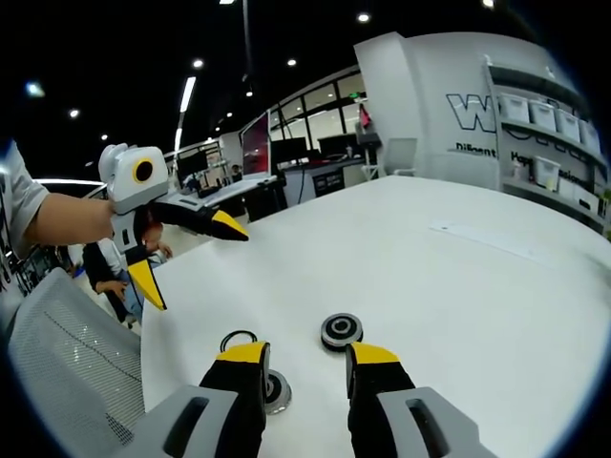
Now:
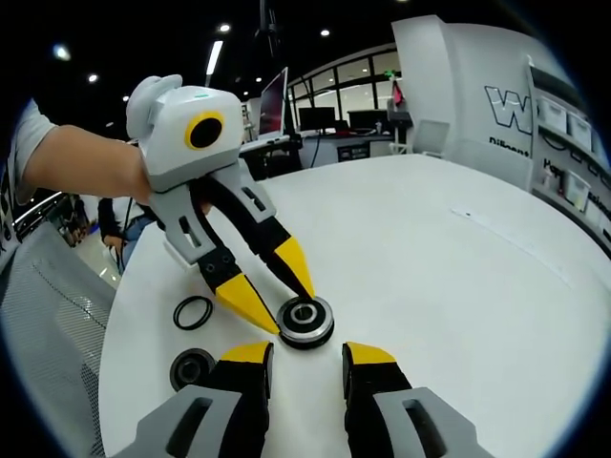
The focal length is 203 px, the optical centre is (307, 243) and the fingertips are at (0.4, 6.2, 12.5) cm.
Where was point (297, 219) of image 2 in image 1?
[291, 253]
